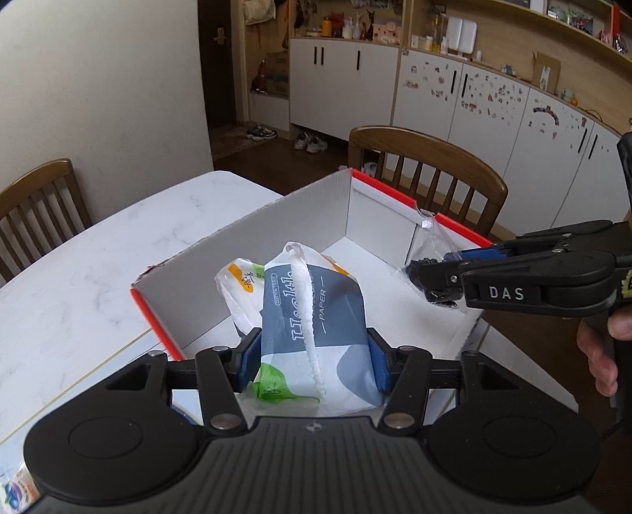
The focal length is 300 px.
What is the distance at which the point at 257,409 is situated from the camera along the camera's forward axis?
0.10 meters

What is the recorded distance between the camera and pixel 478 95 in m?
1.28

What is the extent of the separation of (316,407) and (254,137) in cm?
279.9

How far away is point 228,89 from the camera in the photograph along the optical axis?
2599mm

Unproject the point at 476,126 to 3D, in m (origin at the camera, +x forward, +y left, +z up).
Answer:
(1.398, -0.954, 0.796)

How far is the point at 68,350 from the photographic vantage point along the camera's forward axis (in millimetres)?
263

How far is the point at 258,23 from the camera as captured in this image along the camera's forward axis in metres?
2.14

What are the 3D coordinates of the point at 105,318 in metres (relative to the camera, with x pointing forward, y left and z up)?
(0.305, 0.266, -0.070)

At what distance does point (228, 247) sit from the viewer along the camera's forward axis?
0.27 m

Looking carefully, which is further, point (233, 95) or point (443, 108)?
point (233, 95)

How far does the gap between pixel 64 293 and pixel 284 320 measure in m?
0.41

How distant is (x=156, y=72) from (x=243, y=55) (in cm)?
200.2

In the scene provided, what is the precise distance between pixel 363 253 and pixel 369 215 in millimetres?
57

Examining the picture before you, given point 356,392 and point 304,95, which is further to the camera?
point 304,95

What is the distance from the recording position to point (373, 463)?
0.05m

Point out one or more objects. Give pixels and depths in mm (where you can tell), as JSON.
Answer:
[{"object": "colourful packet", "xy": [15, 490]}, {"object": "bag", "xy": [430, 253]}, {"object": "white marble table", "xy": [98, 253], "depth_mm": 388}, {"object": "box", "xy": [382, 221], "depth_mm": 355}]

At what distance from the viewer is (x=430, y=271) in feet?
0.62

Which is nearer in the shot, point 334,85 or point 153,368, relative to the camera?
point 153,368
